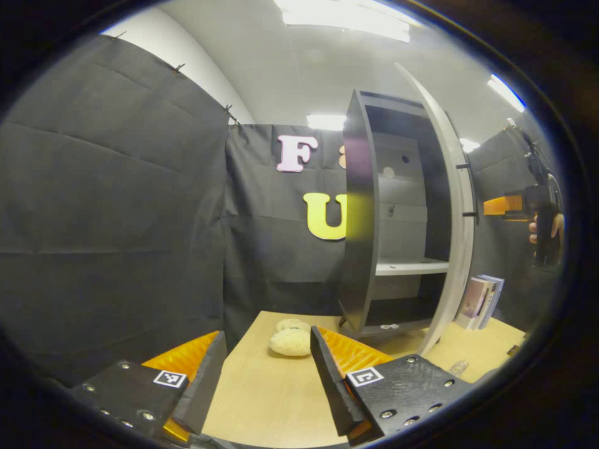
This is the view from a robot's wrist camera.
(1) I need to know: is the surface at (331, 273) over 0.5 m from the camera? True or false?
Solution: true
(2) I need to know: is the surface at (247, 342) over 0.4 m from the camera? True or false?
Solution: true
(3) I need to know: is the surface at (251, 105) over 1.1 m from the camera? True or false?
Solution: true
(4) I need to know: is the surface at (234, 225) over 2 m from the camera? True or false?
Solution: false
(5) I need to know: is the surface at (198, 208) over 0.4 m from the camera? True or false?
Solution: true
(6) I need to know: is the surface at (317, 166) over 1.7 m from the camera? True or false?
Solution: false
